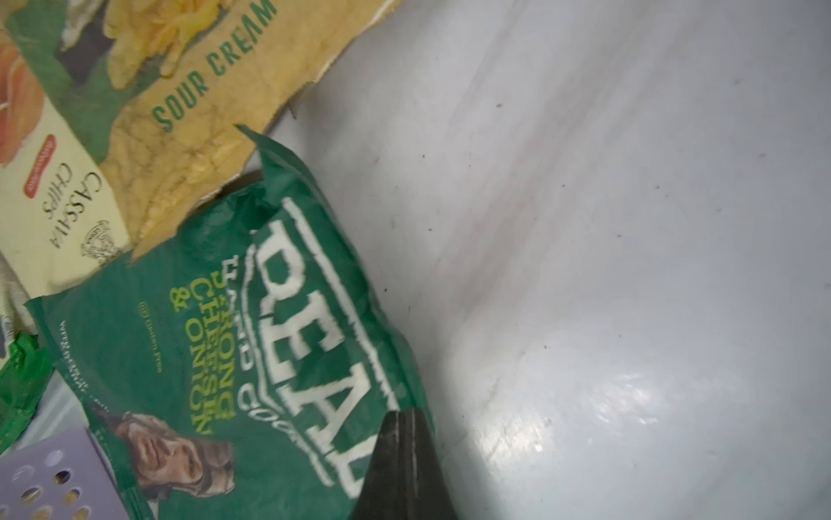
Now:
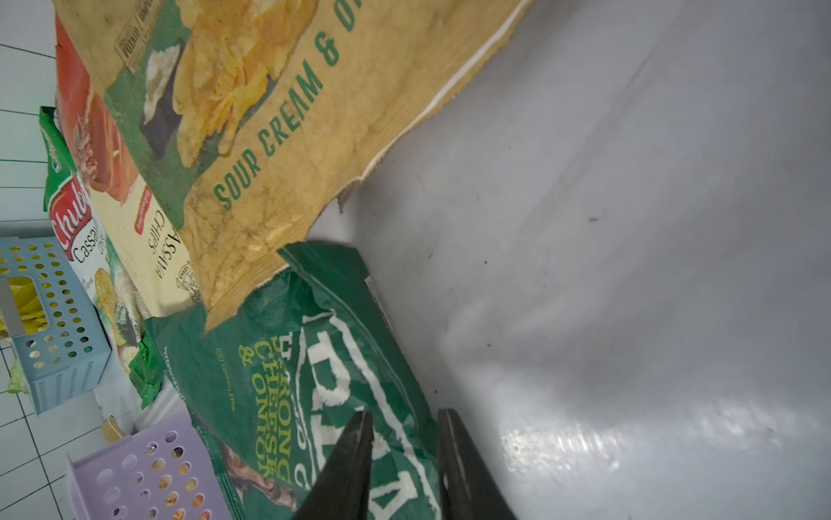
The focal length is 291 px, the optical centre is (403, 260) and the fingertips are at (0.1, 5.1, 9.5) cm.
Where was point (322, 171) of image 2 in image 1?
[275, 88]
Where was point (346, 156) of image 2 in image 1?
[299, 70]
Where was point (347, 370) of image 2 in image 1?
[301, 255]
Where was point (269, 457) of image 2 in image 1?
[207, 400]
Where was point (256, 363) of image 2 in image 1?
[191, 306]
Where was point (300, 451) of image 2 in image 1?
[245, 373]
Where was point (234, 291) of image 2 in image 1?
[171, 216]
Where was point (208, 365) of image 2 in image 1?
[126, 328]
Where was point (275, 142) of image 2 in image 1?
[226, 63]
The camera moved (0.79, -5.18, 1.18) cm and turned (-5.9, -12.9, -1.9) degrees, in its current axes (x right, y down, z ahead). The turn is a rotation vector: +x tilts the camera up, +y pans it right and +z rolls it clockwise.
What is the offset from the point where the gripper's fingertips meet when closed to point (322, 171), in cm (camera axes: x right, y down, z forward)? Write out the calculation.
In image 1: (275, 88)
Lens distortion: small
Without the rotation = (275, 88) rotated by (5.9, 12.9, 1.9) degrees = (348, 56)
Shift in y = 56 - 171 = -115 px
Pixels from centre = 56 - 260 = -204 px
Depth = (focal length * move down - pixels from centre * move ahead) / shift = (291 * (-5.18) - (-204) * 1.18) / (-115) = (-1507.38 - (-240.72)) / (-115) = -1266.66 / (-115) = 11.0 cm
Right of the camera ≈ -3.1 cm
Down from the camera ≈ -3.1 cm
Offset = (right, down, depth) - fingertips = (-3.1, -3.1, 11.0) - (0.1, 5.1, 9.5) = (-3.2, -8.2, 1.5) cm
Would the fingertips close on that exact spot? no
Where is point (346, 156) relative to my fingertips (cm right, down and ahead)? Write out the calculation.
In image 1: (299, 70)
Lens distortion: small
Without the rotation = (299, 70) rotated by (5.9, 12.9, 1.9) degrees = (370, 33)
Shift in y = 33 - 156 = -123 px
Pixels from centre = 33 - 260 = -227 px
Depth = (focal length * move down - pixels from centre * move ahead) / shift = (291 * (-5.18) - (-227) * 1.18) / (-123) = (-1507.38 - (-267.86)) / (-123) = -1239.52 / (-123) = 10.1 cm
Right of the camera ≈ -2.0 cm
Down from the camera ≈ -3.4 cm
Offset = (right, down, depth) - fingertips = (-2.0, -3.4, 10.1) - (0.1, 5.1, 9.5) = (-2.1, -8.5, 0.6) cm
Would the fingertips close on that exact spot? no
